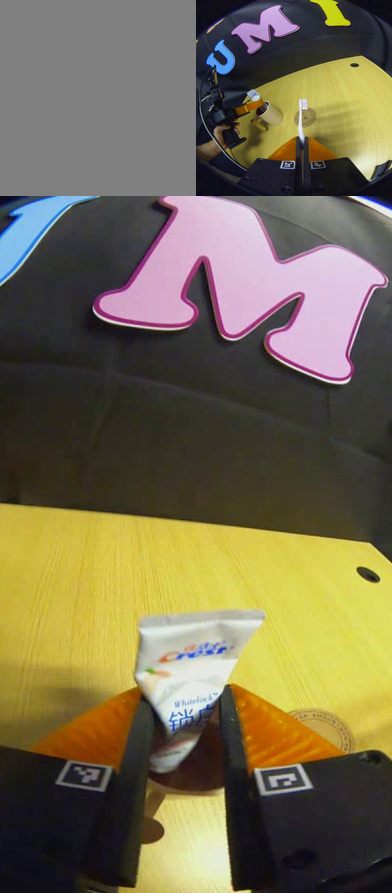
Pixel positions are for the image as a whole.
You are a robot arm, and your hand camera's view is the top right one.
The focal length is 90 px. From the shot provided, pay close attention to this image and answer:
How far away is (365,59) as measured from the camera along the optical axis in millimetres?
361

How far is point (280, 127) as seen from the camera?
1.115 ft

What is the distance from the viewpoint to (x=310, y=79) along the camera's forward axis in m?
0.478

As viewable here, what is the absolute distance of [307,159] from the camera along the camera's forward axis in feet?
0.232

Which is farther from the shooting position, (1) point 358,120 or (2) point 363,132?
(1) point 358,120

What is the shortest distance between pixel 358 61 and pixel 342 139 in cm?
50.5

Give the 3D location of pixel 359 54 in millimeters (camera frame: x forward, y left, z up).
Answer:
(406, -450, 354)

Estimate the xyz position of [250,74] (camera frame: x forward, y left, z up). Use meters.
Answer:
(0.624, 0.358, 0.220)

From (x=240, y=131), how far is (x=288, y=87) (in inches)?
18.77

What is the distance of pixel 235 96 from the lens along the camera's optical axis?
32.83 inches

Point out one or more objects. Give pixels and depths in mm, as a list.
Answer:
- desk (355, 108): 231 mm
- cup (269, 115): 306 mm
- toothbrush (301, 130): 139 mm

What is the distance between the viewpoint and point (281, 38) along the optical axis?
15.48 inches

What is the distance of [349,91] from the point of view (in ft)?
0.957

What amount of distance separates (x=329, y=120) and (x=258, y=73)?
0.617 metres

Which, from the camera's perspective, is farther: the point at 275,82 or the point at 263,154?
the point at 275,82

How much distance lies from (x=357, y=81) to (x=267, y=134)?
477 mm

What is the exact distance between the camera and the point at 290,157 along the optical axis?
3.04 inches

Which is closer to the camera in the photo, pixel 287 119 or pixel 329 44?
pixel 287 119
